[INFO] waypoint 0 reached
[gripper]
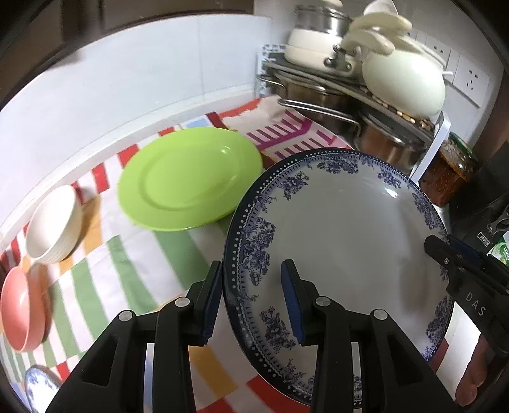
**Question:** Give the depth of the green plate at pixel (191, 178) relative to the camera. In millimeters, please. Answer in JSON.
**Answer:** {"result_mm": 259}

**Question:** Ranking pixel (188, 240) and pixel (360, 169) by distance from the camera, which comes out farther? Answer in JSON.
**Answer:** {"result": "pixel (188, 240)"}

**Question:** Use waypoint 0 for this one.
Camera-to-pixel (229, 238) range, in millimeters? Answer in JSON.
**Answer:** {"result_mm": 118}

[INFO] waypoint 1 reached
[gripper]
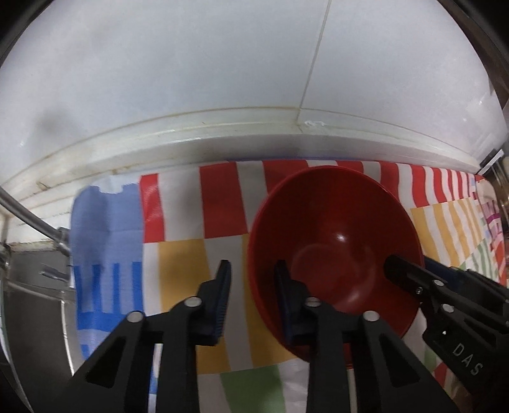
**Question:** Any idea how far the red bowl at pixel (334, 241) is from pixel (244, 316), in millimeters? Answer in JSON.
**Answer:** {"result_mm": 86}

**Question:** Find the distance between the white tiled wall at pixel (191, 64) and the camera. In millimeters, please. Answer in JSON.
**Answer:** {"result_mm": 97}

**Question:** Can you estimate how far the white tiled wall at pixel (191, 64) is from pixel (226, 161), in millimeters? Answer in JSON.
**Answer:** {"result_mm": 90}

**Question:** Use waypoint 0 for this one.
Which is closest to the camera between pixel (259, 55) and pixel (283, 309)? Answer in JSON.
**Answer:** {"result": "pixel (283, 309)"}

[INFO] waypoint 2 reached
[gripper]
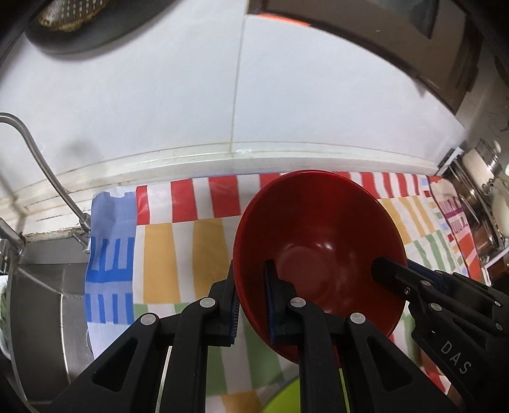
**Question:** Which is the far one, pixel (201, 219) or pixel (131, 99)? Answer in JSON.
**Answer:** {"result": "pixel (201, 219)"}

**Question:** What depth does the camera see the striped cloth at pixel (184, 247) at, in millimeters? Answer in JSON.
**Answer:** {"result_mm": 222}

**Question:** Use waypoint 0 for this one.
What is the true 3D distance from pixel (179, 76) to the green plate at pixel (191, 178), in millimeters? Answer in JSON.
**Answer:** {"result_mm": 209}

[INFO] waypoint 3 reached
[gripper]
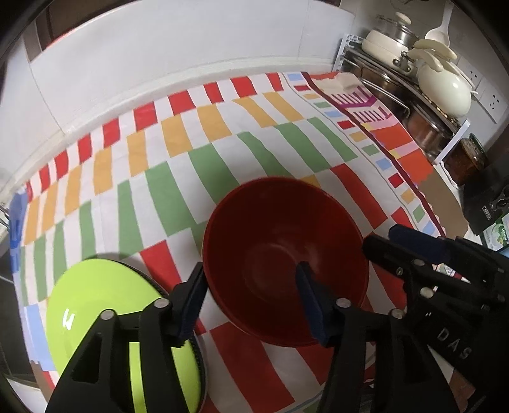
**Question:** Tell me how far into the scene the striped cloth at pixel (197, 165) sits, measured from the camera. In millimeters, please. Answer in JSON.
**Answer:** {"result_mm": 241}

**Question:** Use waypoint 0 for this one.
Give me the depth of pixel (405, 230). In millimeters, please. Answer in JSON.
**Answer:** {"result_mm": 147}

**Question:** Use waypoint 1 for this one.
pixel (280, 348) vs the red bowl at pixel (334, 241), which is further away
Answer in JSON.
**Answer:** {"result": "red bowl at pixel (334, 241)"}

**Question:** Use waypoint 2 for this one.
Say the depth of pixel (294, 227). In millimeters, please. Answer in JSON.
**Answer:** {"result_mm": 147}

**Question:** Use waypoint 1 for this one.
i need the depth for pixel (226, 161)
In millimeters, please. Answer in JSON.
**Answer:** {"result_mm": 167}

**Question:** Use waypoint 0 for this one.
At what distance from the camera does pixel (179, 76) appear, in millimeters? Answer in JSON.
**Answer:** {"result_mm": 274}

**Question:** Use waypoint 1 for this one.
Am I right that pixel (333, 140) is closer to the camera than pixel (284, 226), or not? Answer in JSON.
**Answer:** {"result": false}

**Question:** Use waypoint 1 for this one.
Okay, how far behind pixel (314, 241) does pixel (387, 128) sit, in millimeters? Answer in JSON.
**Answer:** {"result_mm": 30}

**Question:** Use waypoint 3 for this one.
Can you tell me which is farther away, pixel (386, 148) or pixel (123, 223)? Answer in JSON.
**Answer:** {"result": "pixel (386, 148)"}

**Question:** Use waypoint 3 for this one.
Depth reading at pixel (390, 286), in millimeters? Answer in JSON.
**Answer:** {"result_mm": 183}

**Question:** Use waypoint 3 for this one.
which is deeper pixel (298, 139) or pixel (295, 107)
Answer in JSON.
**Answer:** {"result": "pixel (295, 107)"}

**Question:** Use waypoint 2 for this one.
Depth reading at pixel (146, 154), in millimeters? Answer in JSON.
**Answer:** {"result_mm": 233}

